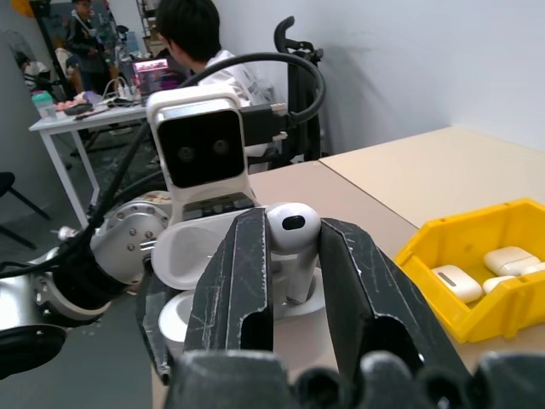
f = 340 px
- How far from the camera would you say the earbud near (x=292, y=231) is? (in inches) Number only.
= 3.7
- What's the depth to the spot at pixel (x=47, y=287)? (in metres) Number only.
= 0.246
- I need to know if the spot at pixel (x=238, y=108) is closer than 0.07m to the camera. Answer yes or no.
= no
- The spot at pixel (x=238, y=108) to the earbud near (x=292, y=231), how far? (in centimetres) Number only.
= 8.7
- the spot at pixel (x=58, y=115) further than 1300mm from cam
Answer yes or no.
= yes
